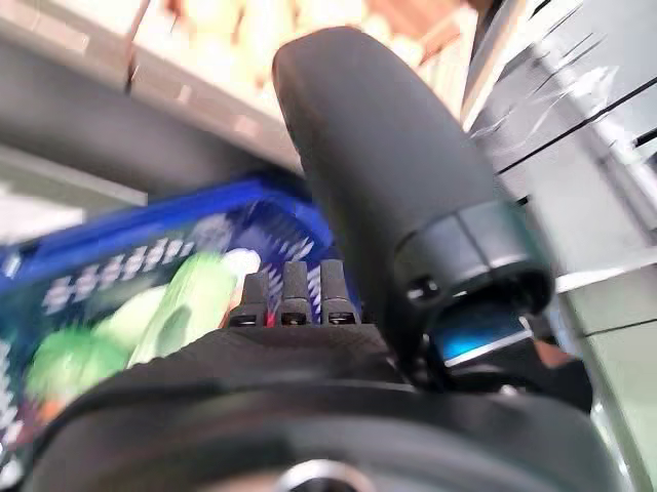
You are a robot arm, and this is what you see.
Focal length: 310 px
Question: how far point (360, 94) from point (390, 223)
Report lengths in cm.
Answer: Close to 3.4 cm.

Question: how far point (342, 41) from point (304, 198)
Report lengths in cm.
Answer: Close to 43.5 cm.

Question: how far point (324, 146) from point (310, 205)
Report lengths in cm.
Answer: Close to 44.5 cm.

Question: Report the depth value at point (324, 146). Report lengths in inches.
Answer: Looks like 2.9 in.

